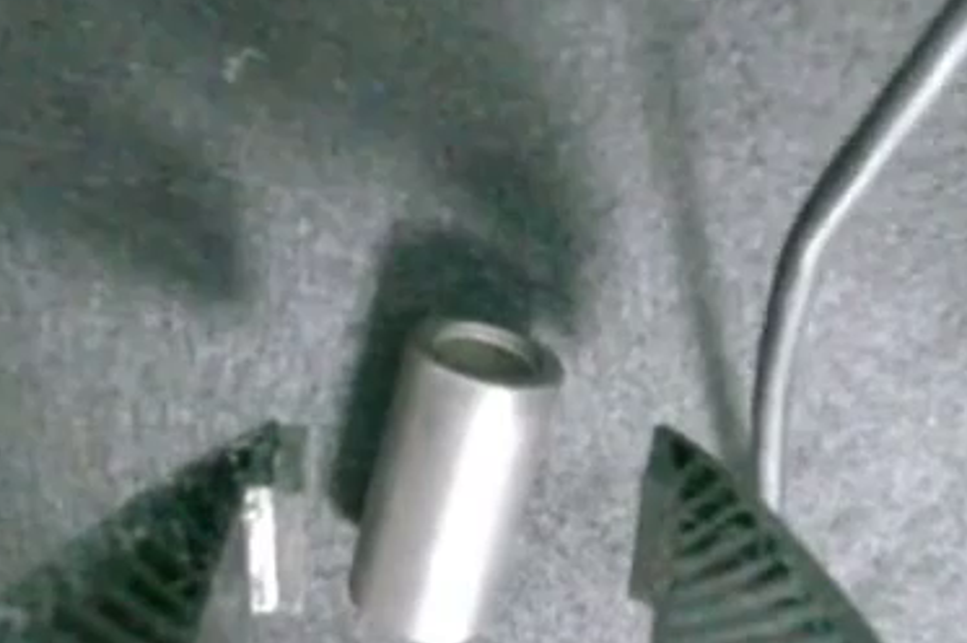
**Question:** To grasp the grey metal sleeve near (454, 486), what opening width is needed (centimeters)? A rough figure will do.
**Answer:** 2 cm

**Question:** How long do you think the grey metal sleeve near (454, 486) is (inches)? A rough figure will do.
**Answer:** 2 in

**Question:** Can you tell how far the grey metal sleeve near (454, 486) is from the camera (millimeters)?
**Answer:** 168 mm

